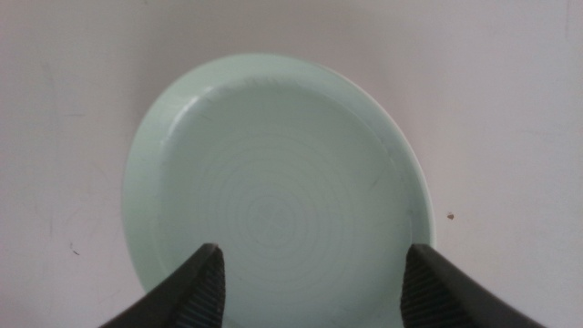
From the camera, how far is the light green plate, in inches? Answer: Roughly 9.4 inches
